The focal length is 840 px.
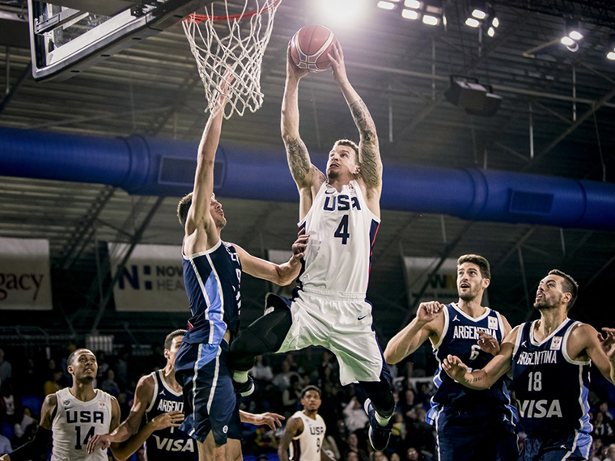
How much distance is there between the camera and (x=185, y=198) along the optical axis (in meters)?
6.60

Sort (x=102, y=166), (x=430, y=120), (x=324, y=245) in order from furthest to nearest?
1. (x=430, y=120)
2. (x=102, y=166)
3. (x=324, y=245)

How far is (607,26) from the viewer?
645 inches

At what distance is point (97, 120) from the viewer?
1720cm

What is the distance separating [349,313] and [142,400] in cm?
288

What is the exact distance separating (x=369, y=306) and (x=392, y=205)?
996cm

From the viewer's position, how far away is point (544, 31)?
17.6 meters

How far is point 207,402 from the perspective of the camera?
18.7 feet

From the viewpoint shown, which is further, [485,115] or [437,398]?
[485,115]

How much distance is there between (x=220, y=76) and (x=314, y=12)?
8.90 m

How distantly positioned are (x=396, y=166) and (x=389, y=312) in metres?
7.26

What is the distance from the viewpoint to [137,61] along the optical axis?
52.5 feet

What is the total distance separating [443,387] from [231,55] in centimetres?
337

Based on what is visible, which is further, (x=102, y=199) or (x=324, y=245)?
(x=102, y=199)

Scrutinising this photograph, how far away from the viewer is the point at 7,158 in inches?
509

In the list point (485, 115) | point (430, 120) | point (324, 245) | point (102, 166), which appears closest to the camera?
point (324, 245)

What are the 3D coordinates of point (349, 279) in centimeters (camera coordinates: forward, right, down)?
(612, 30, 36)

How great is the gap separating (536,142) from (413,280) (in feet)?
15.2

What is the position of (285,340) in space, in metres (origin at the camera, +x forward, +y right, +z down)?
(5.92, -0.16, 0.78)

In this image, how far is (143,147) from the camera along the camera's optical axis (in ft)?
46.2

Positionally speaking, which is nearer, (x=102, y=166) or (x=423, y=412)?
(x=102, y=166)

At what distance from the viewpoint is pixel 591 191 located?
17.3m

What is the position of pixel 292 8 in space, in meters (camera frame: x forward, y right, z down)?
(15.38, -0.28, -4.08)
